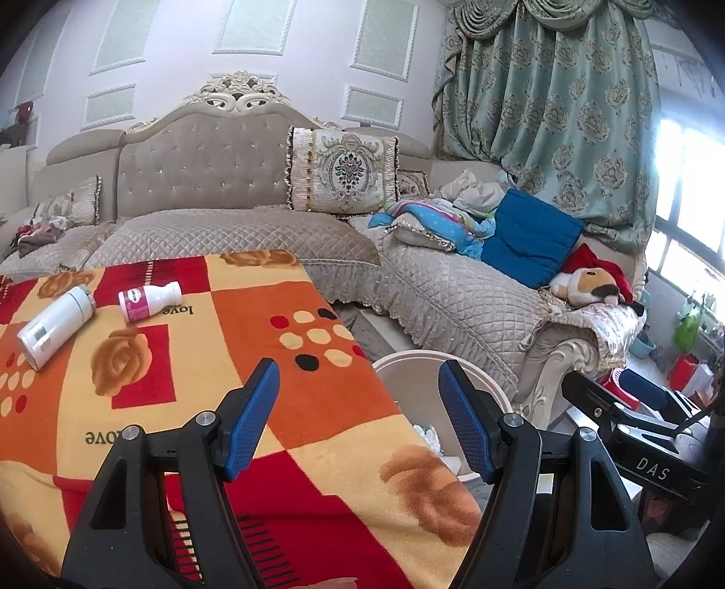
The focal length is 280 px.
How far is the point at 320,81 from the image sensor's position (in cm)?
150.0

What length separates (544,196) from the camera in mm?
1138

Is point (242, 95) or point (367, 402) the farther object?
point (242, 95)

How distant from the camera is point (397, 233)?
4.009 ft

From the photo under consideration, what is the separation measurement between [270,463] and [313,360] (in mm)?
152

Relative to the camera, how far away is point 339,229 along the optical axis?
4.211 ft

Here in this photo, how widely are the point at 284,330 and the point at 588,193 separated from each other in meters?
1.41

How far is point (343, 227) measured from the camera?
1316 millimetres

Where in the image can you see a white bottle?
(57, 324)

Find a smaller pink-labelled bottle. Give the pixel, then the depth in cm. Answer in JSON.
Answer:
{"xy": [150, 301], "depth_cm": 33.7}

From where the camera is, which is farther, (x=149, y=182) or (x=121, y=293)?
(x=149, y=182)

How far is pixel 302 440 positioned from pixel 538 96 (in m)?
1.90

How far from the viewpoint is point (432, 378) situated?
510 mm

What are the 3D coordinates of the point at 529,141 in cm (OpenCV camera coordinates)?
(99.9, -90.8, 122.9)

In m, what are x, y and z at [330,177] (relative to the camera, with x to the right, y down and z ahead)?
(-0.158, -0.667, 1.465)

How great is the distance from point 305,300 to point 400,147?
5.831ft

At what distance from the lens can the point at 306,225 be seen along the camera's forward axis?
4.050 feet

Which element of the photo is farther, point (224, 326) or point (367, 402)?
point (224, 326)

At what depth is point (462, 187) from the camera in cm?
131.6
